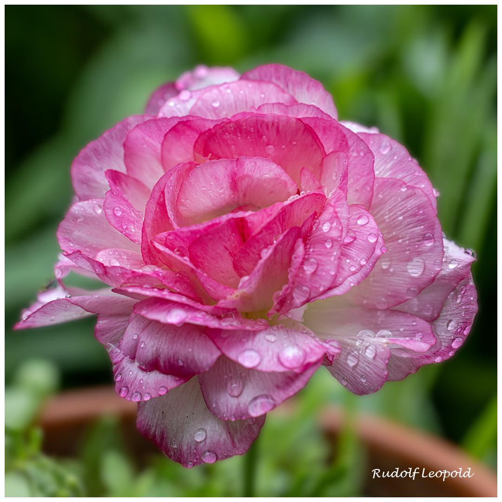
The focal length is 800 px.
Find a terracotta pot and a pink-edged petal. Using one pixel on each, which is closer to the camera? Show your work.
Terracotta pot: pixel (370, 432), depth ≈ 25.1 cm
Pink-edged petal: pixel (367, 340), depth ≈ 14.2 cm
Comparison: 14.2 < 25.1
Closer to the camera: pink-edged petal
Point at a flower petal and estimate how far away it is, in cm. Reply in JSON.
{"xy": [192, 426], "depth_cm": 14.1}
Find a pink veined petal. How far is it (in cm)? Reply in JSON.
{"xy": [273, 347], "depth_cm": 13.4}
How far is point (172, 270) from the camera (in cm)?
14.3
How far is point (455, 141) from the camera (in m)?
0.31
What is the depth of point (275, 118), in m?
0.14
